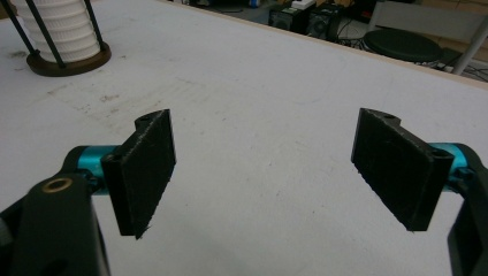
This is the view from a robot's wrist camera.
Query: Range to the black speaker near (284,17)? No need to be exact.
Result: 161 centimeters.
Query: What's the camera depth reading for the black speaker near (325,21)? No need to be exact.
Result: 162 centimeters.
